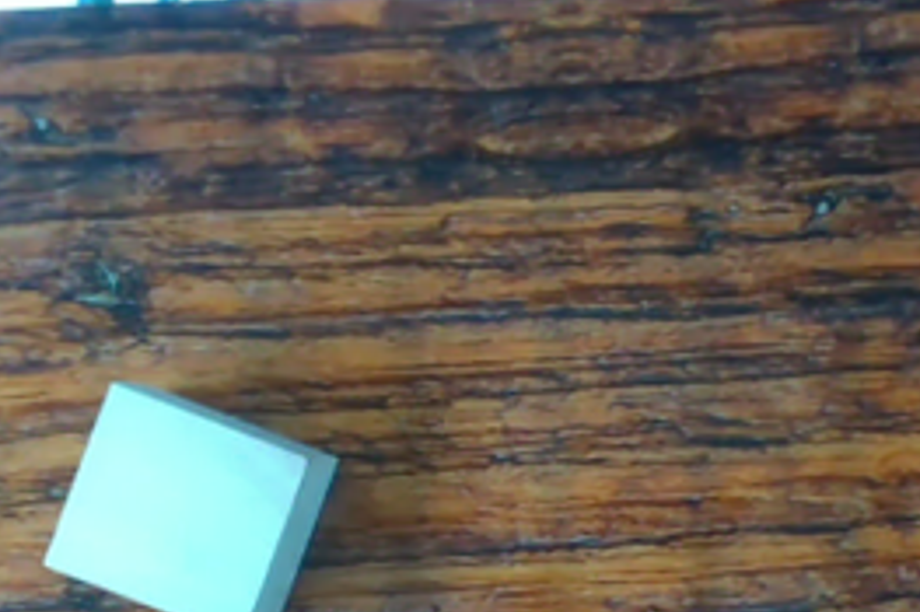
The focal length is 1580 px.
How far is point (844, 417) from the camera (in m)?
0.43
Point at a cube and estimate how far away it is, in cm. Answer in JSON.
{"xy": [194, 501], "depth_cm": 37.9}
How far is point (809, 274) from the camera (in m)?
0.43
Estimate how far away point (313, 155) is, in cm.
42.5
